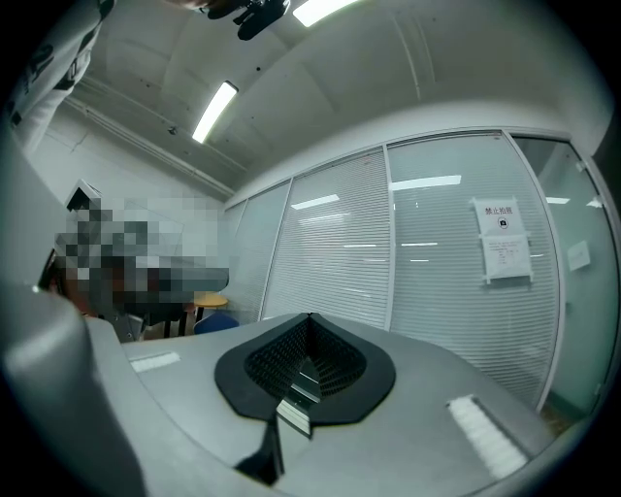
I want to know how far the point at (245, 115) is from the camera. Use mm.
about 2022 millimetres

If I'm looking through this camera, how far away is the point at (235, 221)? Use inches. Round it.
about 93 inches

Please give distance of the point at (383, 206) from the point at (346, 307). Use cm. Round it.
about 71 centimetres

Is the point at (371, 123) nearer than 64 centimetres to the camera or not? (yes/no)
no

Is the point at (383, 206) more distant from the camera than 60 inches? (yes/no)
no

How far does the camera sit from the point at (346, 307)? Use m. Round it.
about 0.85 metres

